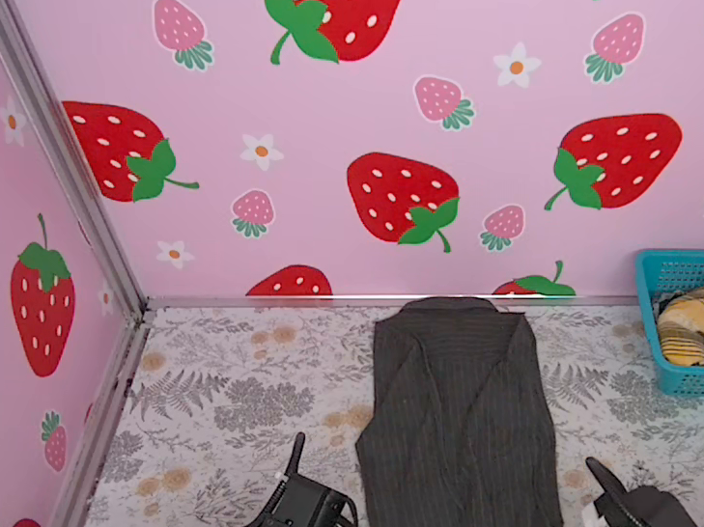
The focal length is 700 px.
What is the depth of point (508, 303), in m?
1.23
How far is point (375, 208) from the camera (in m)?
1.13
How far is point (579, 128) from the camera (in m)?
1.02
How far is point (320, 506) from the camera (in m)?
0.70
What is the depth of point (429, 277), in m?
1.23
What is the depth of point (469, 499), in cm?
97.4
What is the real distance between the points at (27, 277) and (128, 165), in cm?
23.0
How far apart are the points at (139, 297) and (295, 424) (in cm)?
41.0
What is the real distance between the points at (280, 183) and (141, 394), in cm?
39.5
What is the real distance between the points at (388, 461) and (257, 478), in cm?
19.0
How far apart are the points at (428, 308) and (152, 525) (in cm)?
54.3
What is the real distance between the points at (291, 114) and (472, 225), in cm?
33.3
